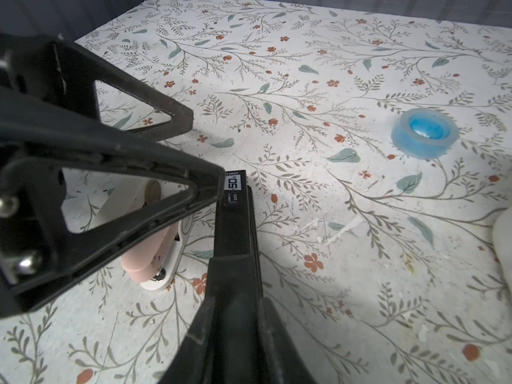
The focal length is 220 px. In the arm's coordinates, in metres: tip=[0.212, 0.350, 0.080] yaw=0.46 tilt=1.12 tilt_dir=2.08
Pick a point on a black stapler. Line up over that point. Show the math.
Black stapler: pixel (237, 216)
Going straight down, the gripper lands at: (235, 309)
Gap right in the picture ≈ -0.001 m
Gap up in the picture ≈ 0.056 m
Picture right, in the arm's axes = (cos(yaw), sin(yaw)) = (cos(0.46), sin(0.46)) = (0.896, 0.444)
Picture up, in the arm's axes = (-sin(yaw), cos(yaw)) = (-0.444, 0.896)
Move = gap right × picture right + gap up × picture up = -0.001 × (0.896, 0.444) + 0.056 × (-0.444, 0.896) = (-0.026, 0.050) m
Target = tip + move = (0.212, 0.350) + (-0.026, 0.050) = (0.186, 0.400) m
Distance to move = √((-0.026)² + 0.050²) = 0.056 m
Lined up already (within 0.02 m)? 0.056 ≥ 0.02, so no
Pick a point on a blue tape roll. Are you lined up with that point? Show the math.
Blue tape roll: pixel (424, 133)
Going straight down, the gripper lands at: (235, 309)
Gap right in the picture ≈ 0.192 m
Gap up in the picture ≈ 0.159 m
Picture right, in the arm's axes = (cos(yaw), sin(yaw)) = (cos(0.46), sin(0.46)) = (0.896, 0.444)
Picture up, in the arm's axes = (-sin(yaw), cos(yaw)) = (-0.444, 0.896)
Move = gap right × picture right + gap up × picture up = 0.192 × (0.896, 0.444) + 0.159 × (-0.444, 0.896) = (0.101, 0.228) m
Target = tip + move = (0.212, 0.350) + (0.101, 0.228) = (0.313, 0.578) m
Distance to move = √(0.101² + 0.228²) = 0.249 m
Lined up (within 0.02 m)? 0.249 ≥ 0.02, so no
